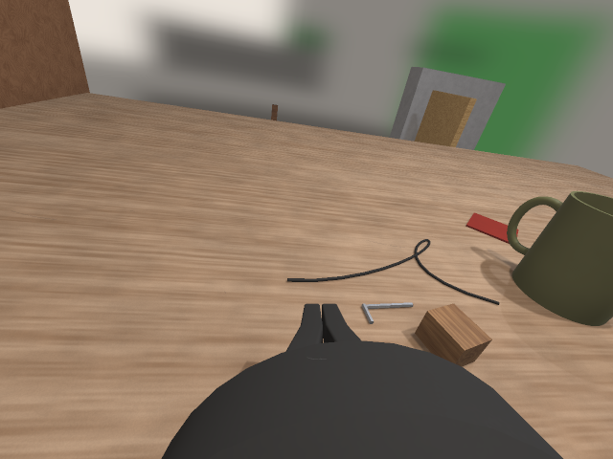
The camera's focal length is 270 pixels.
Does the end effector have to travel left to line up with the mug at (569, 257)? no
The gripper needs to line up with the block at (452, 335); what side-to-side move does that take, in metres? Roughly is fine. right by 0.10m
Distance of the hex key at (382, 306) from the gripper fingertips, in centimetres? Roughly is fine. 11cm
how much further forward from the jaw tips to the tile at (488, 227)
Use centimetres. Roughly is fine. 28cm
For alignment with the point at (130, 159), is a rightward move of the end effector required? no
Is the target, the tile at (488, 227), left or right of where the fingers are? right
